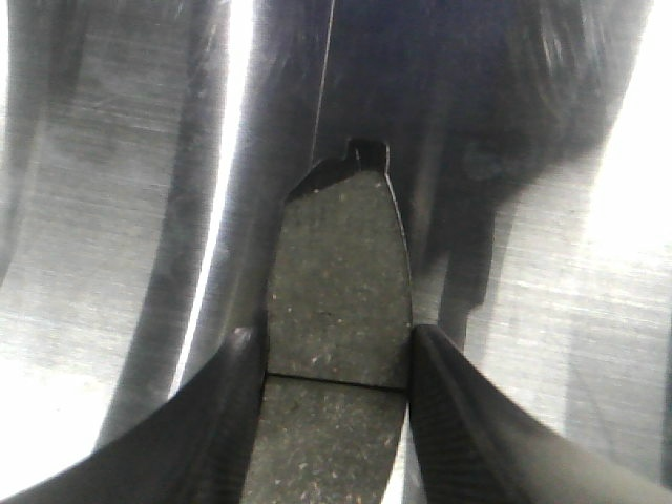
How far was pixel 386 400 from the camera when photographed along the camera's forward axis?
0.385 ft

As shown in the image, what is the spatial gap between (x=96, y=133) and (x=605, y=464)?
0.13m

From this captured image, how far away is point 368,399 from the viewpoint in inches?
4.62

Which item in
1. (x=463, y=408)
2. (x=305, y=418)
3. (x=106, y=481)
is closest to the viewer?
(x=106, y=481)

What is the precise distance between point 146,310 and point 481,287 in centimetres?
8.7

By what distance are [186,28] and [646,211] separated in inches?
4.91

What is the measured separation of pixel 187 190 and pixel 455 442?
0.294 feet

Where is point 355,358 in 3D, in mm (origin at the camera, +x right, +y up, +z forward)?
(5, -28, 119)

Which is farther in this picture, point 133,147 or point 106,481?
point 133,147

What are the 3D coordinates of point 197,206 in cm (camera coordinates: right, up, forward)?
(-3.6, 0.8, 13.6)

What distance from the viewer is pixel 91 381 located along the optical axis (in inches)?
5.49

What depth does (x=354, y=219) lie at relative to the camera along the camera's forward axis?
4.70 inches

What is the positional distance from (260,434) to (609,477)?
74 mm

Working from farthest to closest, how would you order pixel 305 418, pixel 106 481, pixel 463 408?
1. pixel 305 418
2. pixel 463 408
3. pixel 106 481

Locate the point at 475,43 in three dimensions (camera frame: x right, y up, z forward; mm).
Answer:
(35, 48, 130)

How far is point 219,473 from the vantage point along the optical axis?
7.7 cm

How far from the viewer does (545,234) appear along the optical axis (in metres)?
0.13

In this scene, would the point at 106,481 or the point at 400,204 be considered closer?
the point at 106,481

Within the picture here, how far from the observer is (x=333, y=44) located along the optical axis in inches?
5.22

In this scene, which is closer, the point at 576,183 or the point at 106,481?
the point at 106,481

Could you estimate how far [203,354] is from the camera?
0.14m

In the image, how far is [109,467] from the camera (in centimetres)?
6.5
